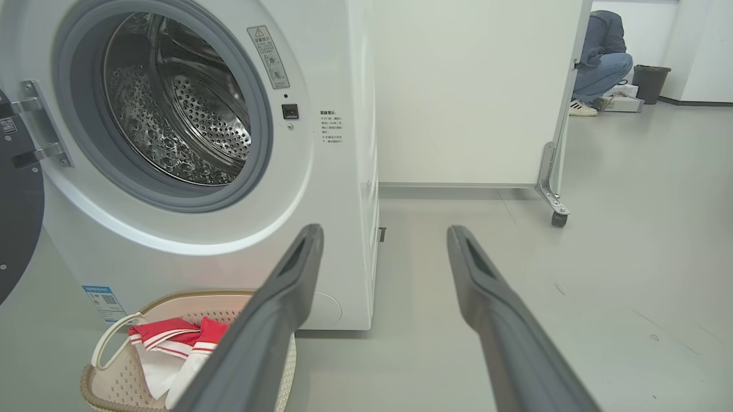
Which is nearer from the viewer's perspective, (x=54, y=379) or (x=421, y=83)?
(x=54, y=379)

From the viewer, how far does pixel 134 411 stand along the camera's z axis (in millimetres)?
336

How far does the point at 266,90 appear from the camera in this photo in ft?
1.259

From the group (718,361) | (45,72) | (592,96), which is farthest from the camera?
(592,96)

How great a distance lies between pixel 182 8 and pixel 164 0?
20 mm

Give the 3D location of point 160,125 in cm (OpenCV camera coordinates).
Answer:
(-42.4, -16.6, 65.2)

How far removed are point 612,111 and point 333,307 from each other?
251.0 cm

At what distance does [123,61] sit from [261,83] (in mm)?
308

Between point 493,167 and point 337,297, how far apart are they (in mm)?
677

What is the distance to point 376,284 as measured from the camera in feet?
2.300

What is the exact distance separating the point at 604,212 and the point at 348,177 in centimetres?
90.1

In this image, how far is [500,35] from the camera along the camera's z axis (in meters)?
0.790

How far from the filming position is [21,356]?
56.0cm

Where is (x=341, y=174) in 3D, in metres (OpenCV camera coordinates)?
(-0.033, -0.041, 0.416)

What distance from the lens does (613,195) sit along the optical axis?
1032mm

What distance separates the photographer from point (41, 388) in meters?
0.503

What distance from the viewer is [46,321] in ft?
2.097

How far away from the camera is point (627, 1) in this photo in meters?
2.302

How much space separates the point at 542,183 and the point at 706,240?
1.391 ft

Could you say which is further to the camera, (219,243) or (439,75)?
(439,75)

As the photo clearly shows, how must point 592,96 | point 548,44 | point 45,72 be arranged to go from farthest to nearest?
1. point 592,96
2. point 548,44
3. point 45,72

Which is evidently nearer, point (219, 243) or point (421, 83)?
point (219, 243)

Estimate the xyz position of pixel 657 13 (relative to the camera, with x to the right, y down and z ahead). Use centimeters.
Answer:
(222.3, -147.0, 229.9)
